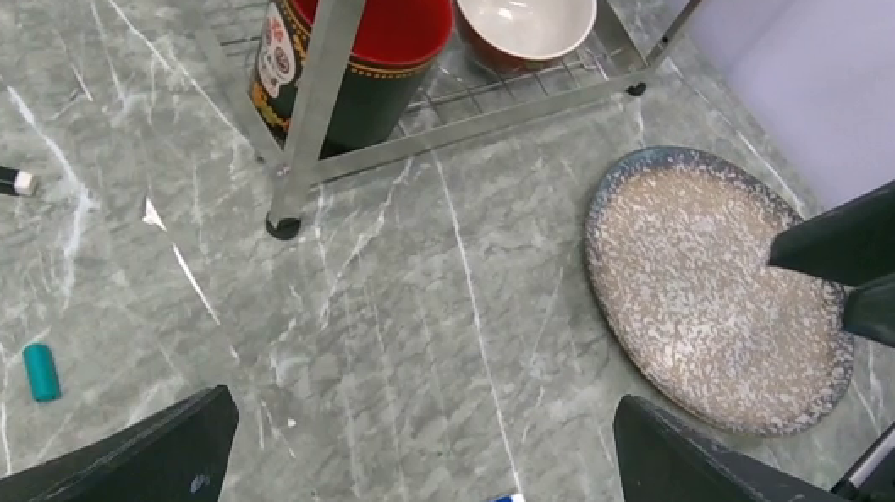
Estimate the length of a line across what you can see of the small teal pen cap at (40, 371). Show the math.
Physical span ≈ 3.4 cm
Opposite edges: (34, 343), (48, 401)
Span in the image = √((48 − 34)² + (401 − 343)²) = 60 px
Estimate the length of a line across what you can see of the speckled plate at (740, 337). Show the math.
Physical span ≈ 26.9 cm
Opposite edges: (633, 152), (799, 431)
Span in the image = √((799 − 633)² + (431 − 152)²) = 325 px
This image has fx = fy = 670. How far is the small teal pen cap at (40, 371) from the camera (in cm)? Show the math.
Distance = focal length × physical span ÷ span in the image = 670 × 3.4 ÷ 60 = 38.0 cm
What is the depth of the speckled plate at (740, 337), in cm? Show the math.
Distance = focal length × physical span ÷ span in the image = 670 × 26.9 ÷ 325 = 55.5 cm
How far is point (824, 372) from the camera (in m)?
0.564
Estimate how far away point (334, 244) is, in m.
0.461
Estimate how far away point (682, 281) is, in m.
0.554
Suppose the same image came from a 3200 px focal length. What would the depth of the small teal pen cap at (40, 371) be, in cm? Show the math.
Distance = focal length × physical span ÷ span in the image = 3200 × 3.4 ÷ 60 = 181.3 cm
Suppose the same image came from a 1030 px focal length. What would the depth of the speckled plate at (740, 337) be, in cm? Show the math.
Distance = focal length × physical span ÷ span in the image = 1030 × 26.9 ÷ 325 = 85.3 cm
